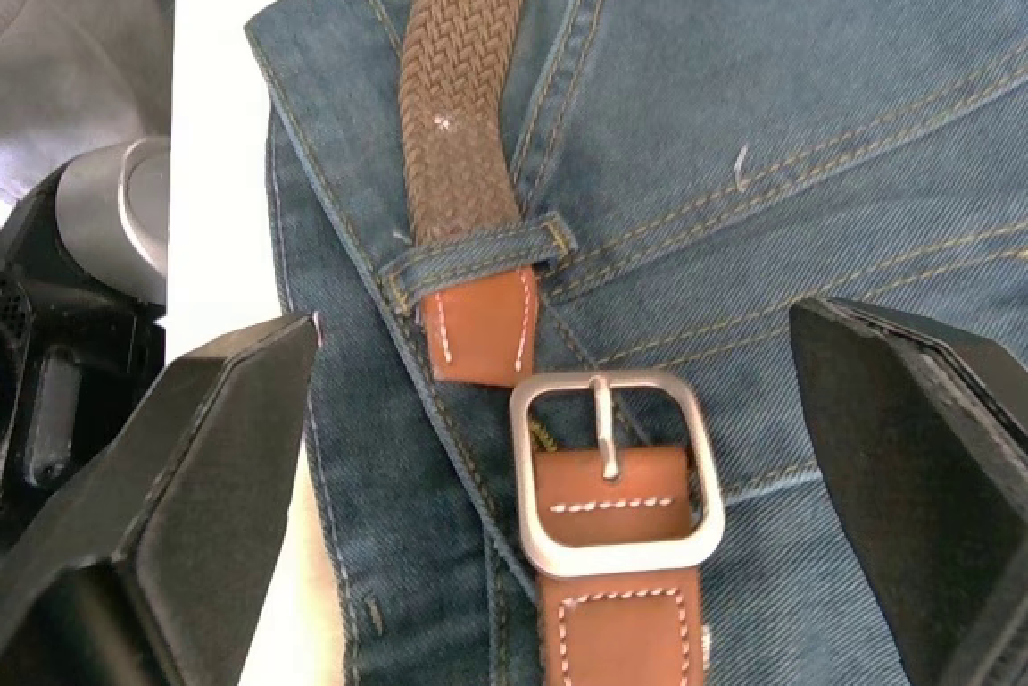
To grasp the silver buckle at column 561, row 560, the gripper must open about 0.03 metres.
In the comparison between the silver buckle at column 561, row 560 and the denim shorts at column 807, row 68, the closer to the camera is the silver buckle.
